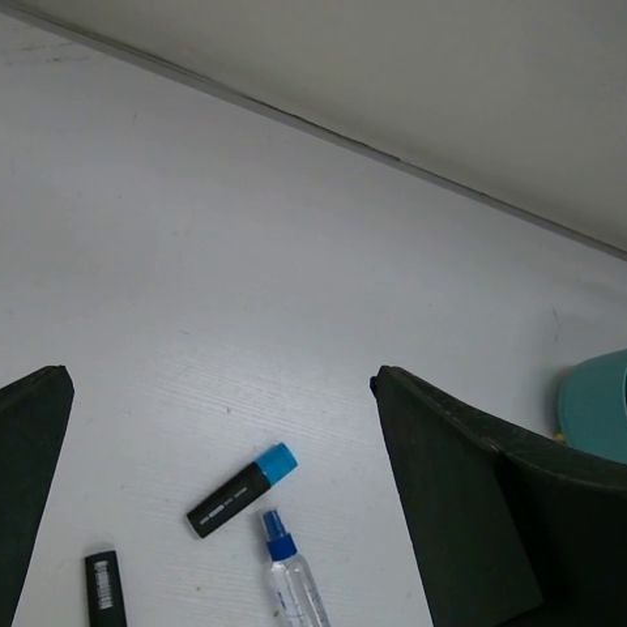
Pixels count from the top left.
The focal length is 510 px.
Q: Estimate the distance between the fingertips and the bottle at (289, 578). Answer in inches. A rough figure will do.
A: 13 inches
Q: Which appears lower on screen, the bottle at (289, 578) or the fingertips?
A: the bottle at (289, 578)
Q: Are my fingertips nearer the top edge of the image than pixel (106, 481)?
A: yes
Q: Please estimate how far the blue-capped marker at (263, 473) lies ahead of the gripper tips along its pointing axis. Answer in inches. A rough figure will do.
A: 4 inches
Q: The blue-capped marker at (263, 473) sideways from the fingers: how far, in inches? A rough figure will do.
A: 1 inch right
